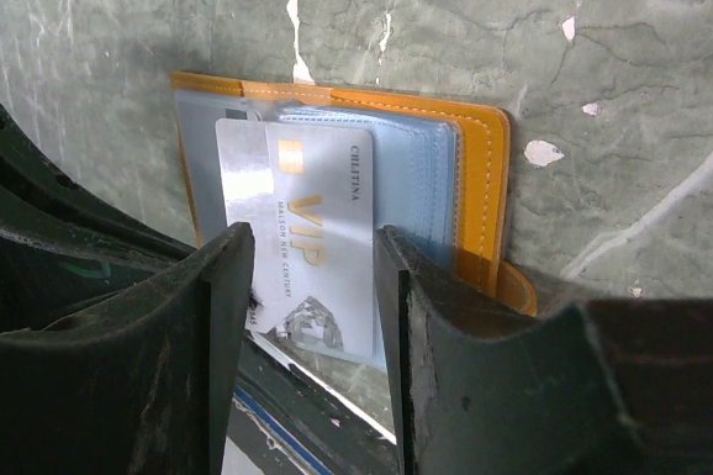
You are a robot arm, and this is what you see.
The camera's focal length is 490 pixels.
Align with the card holder located at 479,265: left or right?
(A) right
(B) left
A
Depth reading at the silver VIP card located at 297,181?
(A) 16.3 centimeters
(B) 25.4 centimeters
(C) 10.5 centimeters
A
Need the left-right offset of the silver VIP card wrt the fingertips.
left by 0.9 centimeters
